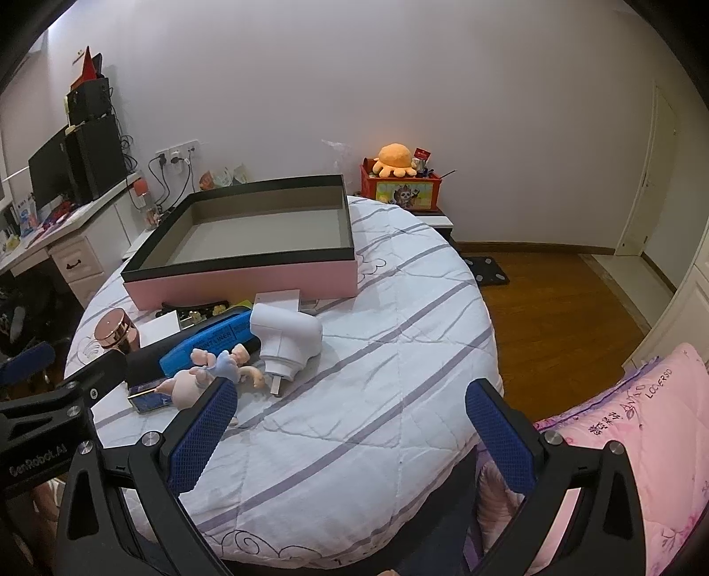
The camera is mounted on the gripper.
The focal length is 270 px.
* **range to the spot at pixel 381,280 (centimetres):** 30.6
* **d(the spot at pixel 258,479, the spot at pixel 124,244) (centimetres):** 129.8
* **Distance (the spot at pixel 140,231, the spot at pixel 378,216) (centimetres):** 127.1
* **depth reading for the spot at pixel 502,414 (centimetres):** 7.8
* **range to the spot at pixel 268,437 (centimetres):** 17.9
